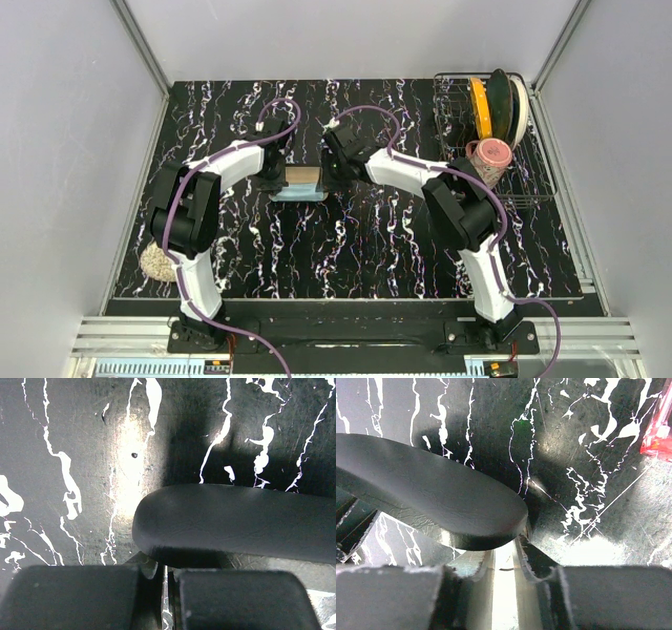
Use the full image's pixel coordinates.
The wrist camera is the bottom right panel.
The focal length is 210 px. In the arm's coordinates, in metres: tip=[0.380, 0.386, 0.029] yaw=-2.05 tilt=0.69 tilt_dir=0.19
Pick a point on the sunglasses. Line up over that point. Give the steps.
Sunglasses: at (658, 435)
Going straight down, the gripper lands at: (513, 524)
Gap right in the image ≈ 0.078 m
Gap up in the image ≈ 0.067 m
Image right, in the arm's axes = (cos(yaw), sin(yaw)) = (cos(-2.05), sin(-2.05)) = (-0.461, -0.887)
Image up, in the arm's axes = (-sin(yaw), cos(yaw)) = (0.887, -0.461)
Move = gap right × image right + gap up × image up = 0.078 × (-0.461, -0.887) + 0.067 × (0.887, -0.461) = (0.023, -0.100) m
Goal = tip + move = (0.380, 0.386) + (0.023, -0.100) = (0.403, 0.286) m
Distance to move = √(0.023² + (-0.100)²) = 0.103 m
Lined up before the move (within 0.02 m)? 0.103 ≥ 0.02, so no
